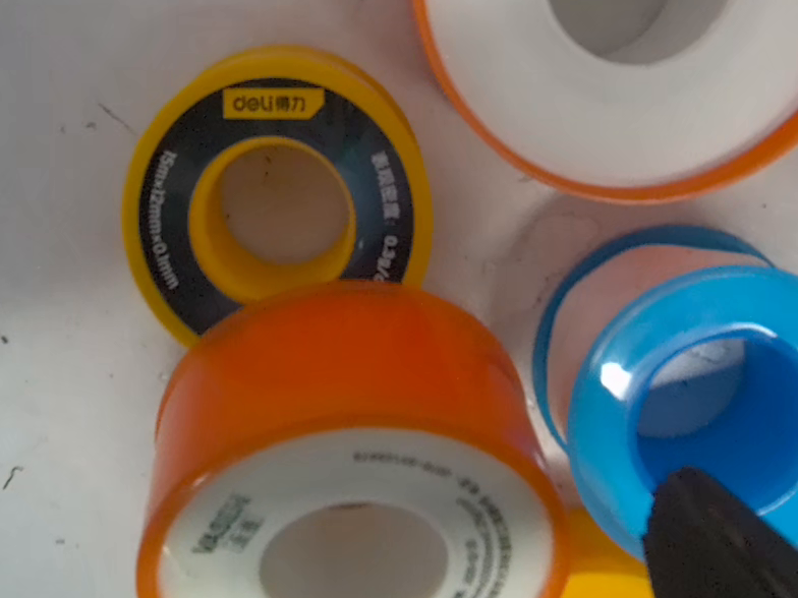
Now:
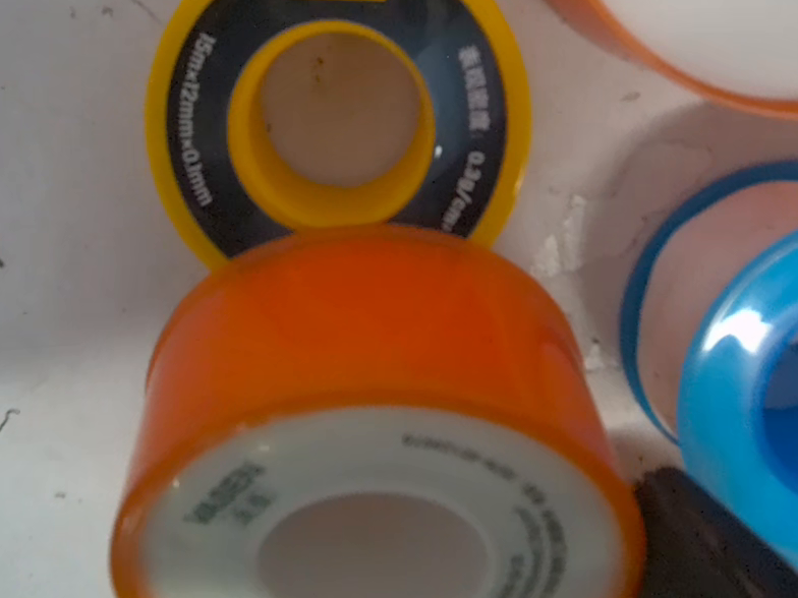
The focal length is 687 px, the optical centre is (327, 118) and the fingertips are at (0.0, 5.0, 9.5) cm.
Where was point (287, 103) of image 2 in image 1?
[241, 197]
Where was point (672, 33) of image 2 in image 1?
[530, 139]
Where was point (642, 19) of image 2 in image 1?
[506, 130]
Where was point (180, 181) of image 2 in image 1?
[151, 269]
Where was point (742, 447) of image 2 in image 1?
[623, 468]
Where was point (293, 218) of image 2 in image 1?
[245, 295]
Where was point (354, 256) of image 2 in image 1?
[319, 309]
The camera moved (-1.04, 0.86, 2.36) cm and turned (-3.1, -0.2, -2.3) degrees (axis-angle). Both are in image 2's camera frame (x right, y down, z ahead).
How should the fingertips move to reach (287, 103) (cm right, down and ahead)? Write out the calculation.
In image 1: (241, 197)
Lens distortion: small, but non-square pixels can throw off triangulation
Depth by eye ≈ 11.4 cm
Right of the camera = (x − centre x) × depth / focal length = (287 − 327) × 11.4 / 687 = -0.7 cm
Down from the camera = (y − centre y) × depth / focal length = (103 − 118) × 11.4 / 687 = -0.2 cm
From the fingertips = (right, down, depth) − fingertips = (-0.7, -0.2, 11.4) − (0.0, 5.0, 9.5) = (-0.7, -5.2, 1.9) cm
Would closing now pinch that exact spot? no
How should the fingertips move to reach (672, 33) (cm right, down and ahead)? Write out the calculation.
In image 1: (530, 139)
Lens distortion: small
Without the rotation = (530, 139) rotated by (3.1, 0.2, 2.3) degrees = (532, 110)
Shift in x = 532 − 672 = -140 px
Pixels from centre = 532 − 327 = 205 px
Depth = (focal length × move right − pixels from centre × move ahead) / shift = (687 × (-1.04) − 205 × 2.36) / (-140) = (-714.48 − 483.8) / (-140) = -1198.28 / (-140) = 8.6 cm
Right of the camera = (x − centre x) × depth / focal length = (672 − 327) × 8.6 / 687 = 4.3 cm
Down from the camera = (y − centre y) × depth / focal length = (33 − 118) × 8.6 / 687 = -1.1 cm
From the fingertips = (right, down, depth) − fingertips = (4.3, -1.1, 8.6) − (0.0, 5.0, 9.5) = (4.3, -6.1, -0.9) cm
Would closing now pinch that exact spot? no
